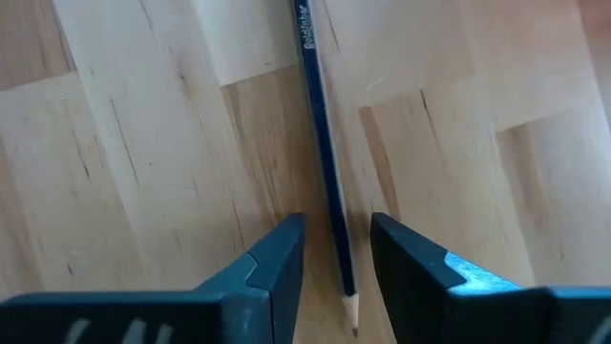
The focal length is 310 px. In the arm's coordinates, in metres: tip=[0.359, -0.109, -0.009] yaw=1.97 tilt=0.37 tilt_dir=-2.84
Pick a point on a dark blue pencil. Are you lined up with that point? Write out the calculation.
Dark blue pencil: at (321, 143)
Where the gripper would land: (341, 225)
Offset right in the picture ≈ -0.007 m
Offset up in the picture ≈ 0.028 m
Picture right, in the arm's axes = (cos(yaw), sin(yaw)) = (cos(1.97), sin(1.97)) = (-0.389, 0.921)
Picture up, in the arm's axes = (-sin(yaw), cos(yaw)) = (-0.921, -0.389)
Move = offset right * picture right + offset up * picture up = -0.007 * (-0.389, 0.921) + 0.028 * (-0.921, -0.389) = (-0.023, -0.017) m
Target = tip + move = (0.359, -0.109) + (-0.023, -0.017) = (0.336, -0.126) m
Distance to move = sqrt((-0.023)^2 + (-0.017)^2) = 0.029 m
Lined up (within 0.02 m)? 0.029 >= 0.02, so no
